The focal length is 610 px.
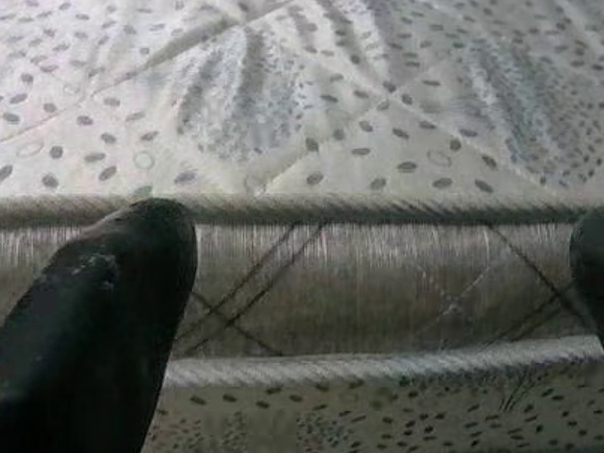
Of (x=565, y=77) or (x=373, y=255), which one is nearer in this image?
(x=373, y=255)

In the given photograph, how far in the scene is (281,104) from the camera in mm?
287

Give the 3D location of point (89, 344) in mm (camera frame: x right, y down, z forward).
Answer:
(-22, 12, 66)

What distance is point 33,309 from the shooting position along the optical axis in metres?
0.07

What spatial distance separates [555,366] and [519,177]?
0.294ft

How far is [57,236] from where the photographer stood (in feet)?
0.77

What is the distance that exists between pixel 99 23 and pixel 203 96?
0.09 metres

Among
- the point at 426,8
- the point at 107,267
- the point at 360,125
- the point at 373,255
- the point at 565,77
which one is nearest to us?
the point at 107,267

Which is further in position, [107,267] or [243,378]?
[243,378]

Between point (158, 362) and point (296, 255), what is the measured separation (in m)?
0.15

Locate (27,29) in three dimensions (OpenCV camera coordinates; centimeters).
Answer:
(-14.2, -10.2, 32.2)

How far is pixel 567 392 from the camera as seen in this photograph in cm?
31.1

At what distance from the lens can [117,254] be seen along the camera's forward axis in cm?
7.6

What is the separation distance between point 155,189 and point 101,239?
174mm

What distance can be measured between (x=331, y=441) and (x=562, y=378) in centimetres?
12.5

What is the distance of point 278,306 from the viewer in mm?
244

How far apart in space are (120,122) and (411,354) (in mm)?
162

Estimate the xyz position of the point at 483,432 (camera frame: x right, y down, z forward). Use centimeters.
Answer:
(10.2, 11.6, 34.2)

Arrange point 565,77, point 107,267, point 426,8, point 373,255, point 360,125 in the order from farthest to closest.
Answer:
point 426,8 > point 565,77 > point 360,125 > point 373,255 > point 107,267

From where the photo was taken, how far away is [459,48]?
0.33 meters

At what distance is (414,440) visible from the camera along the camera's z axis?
1.119 feet

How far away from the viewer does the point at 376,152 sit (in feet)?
0.88

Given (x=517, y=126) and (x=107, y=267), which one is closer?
(x=107, y=267)
